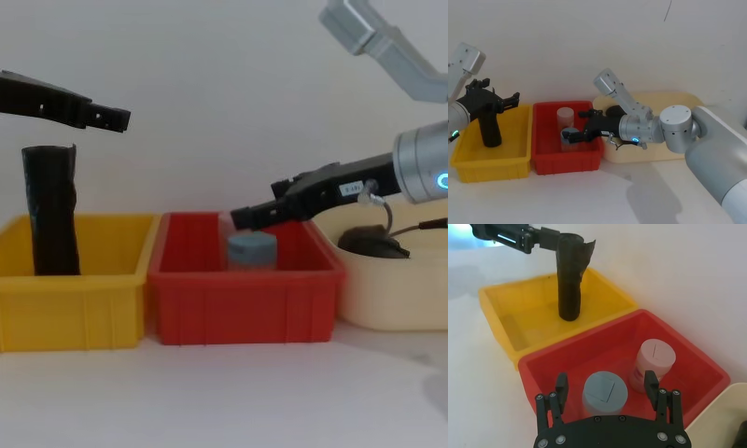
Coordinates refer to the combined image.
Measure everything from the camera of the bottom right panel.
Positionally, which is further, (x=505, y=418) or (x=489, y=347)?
(x=489, y=347)

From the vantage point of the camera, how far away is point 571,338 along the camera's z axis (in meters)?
0.282

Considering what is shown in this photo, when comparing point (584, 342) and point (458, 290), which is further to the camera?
point (458, 290)

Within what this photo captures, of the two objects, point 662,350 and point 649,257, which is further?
point 649,257

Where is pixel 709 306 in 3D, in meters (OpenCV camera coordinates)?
(0.171, -0.045, 0.277)

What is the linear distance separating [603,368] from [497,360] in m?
0.187

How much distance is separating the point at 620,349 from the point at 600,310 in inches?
4.50

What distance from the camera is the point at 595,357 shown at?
33.6cm

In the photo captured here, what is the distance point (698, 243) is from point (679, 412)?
23.8 centimetres

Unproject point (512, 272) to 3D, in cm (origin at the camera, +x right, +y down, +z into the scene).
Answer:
(-24.1, -18.4, 52.5)

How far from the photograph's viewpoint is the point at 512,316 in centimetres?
40.2

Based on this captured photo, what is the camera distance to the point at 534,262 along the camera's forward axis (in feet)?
1.866

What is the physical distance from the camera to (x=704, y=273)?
0.864 feet

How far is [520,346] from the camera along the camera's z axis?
1.154ft

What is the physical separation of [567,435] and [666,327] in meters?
0.263

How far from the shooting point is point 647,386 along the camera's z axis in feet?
0.507

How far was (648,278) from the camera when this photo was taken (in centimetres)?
36.1

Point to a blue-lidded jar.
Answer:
(605, 392)
